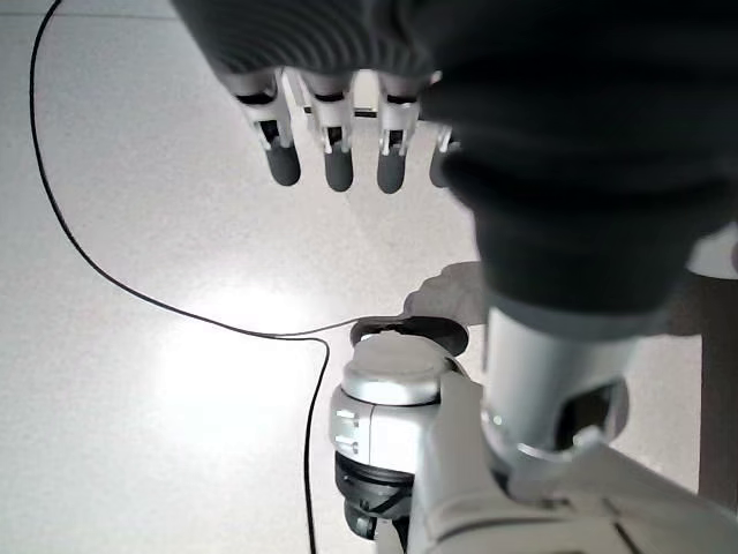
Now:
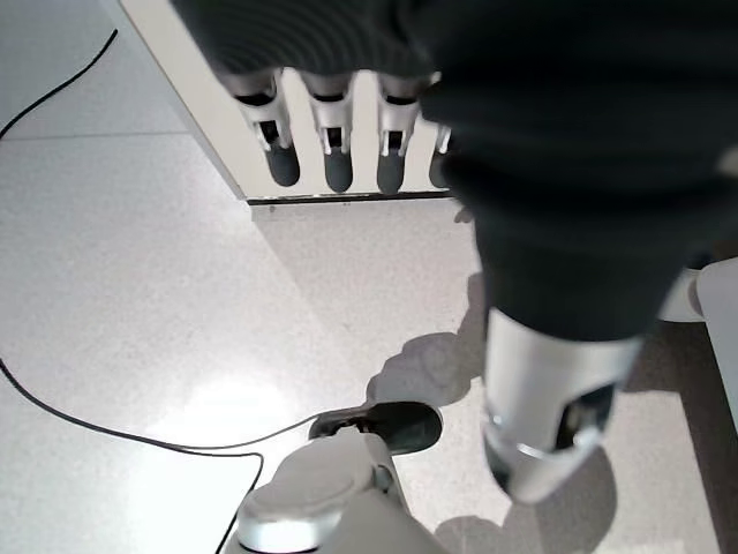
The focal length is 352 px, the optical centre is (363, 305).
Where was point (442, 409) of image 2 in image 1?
[470, 327]
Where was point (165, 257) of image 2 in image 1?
[224, 157]
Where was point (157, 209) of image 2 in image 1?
[215, 105]
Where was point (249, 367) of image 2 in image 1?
[300, 272]
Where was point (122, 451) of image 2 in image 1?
[190, 328]
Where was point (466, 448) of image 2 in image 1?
[485, 362]
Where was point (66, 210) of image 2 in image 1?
[126, 96]
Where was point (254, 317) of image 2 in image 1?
[306, 226]
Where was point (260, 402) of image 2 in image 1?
[308, 303]
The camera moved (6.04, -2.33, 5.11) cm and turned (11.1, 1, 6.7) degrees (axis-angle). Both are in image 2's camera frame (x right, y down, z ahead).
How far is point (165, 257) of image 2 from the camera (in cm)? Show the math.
Same point in image 1: (224, 157)
Lens distortion: small
Corrected for the turn = (224, 157) rotated by (-11.1, -1, -6.7) degrees = (213, 248)
Parallax in x = 213 − 165 = 48 px
Pixels from centre = 213 − 363 = -150 px
Depth = (focal length × move right − pixels from centre × move ahead) / parallax = (352 × 6.04 − (-150) × 5.11) / 48 = (2126.08 − (-766.5)) / 48 = 2892.58 / 48 = 60.3 cm
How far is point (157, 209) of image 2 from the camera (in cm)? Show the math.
Same point in image 1: (215, 105)
Lens distortion: small
Corrected for the turn = (215, 105) rotated by (-11.1, -1, -6.7) degrees = (203, 203)
Parallax in x = 203 − 157 = 46 px
Pixels from centre = 203 − 363 = -160 px
Depth = (focal length × move right − pixels from centre × move ahead) / parallax = (352 × 6.04 − (-160) × 5.11) / 46 = (2126.08 − (-817.6)) / 46 = 2943.68 / 46 = 64.0 cm
